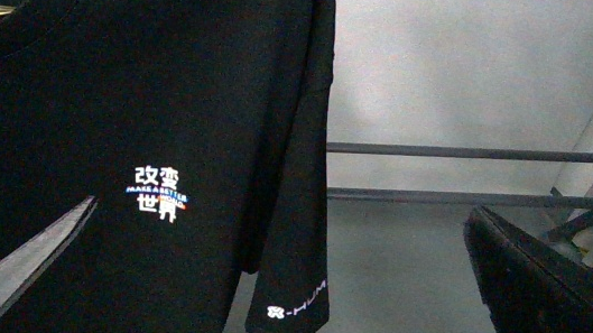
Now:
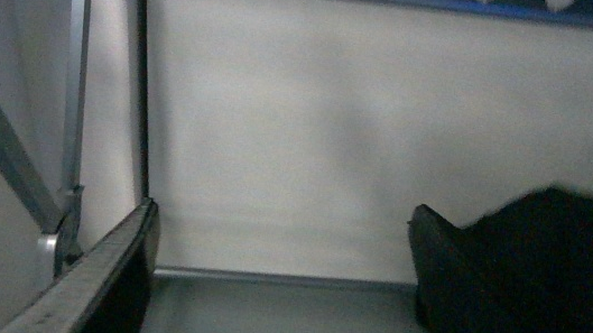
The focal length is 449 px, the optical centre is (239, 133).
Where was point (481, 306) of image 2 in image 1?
on the gripper
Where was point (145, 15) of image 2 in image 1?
out of view
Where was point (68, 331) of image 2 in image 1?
on the gripper
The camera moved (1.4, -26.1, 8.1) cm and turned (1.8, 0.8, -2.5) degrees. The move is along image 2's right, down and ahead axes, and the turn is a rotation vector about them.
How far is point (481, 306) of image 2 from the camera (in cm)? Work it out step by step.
In image 1: it moves with the camera, so can't triangulate
Depth ≈ 7.4 cm
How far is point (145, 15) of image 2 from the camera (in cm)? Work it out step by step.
In image 1: out of view, so can't triangulate
Depth ≈ 102.6 cm
